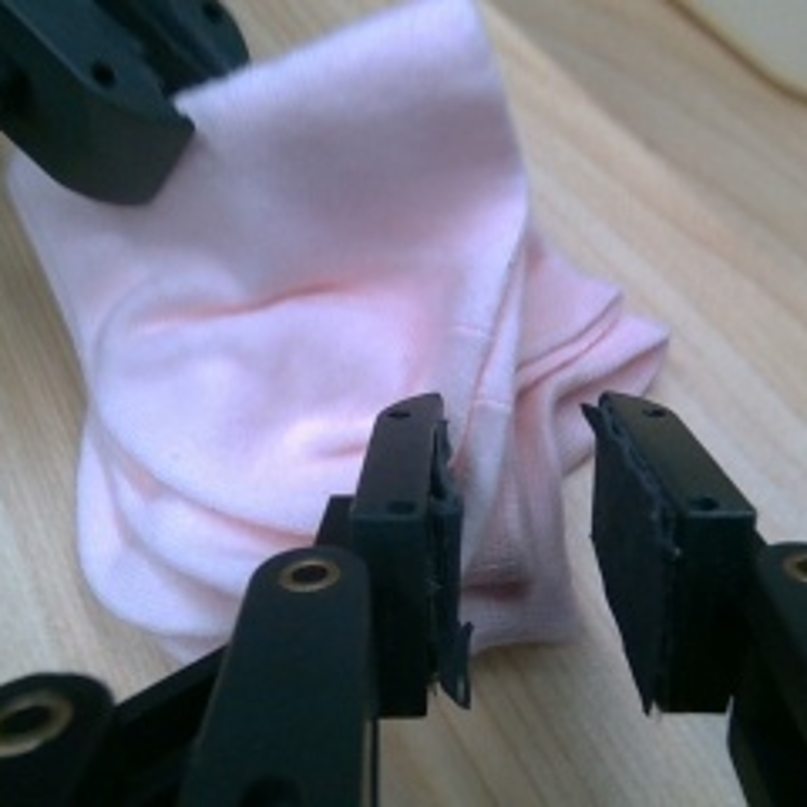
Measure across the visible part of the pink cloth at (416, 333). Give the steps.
Actual size ≈ 8.4 cm
Edges: (91, 395), (617, 295)
Size in pixels = sqrt((617 - 91)^2 + (395 - 295)^2) = 535 px
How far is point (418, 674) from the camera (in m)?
0.066
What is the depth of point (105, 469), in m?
0.120
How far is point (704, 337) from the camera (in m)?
0.145
